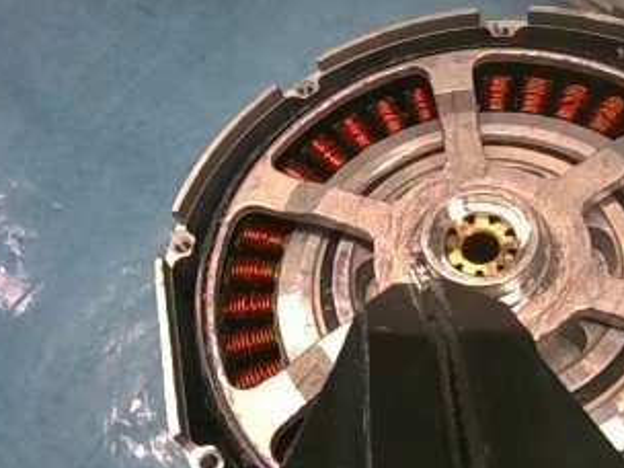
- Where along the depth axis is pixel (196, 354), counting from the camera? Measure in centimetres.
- 11.9cm
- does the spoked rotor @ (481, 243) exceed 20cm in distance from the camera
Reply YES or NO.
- NO
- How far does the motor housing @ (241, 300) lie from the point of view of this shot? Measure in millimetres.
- 121mm
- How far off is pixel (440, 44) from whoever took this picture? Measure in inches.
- 5.1in
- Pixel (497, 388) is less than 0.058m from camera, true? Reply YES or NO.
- NO
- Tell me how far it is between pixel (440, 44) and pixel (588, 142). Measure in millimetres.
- 29mm
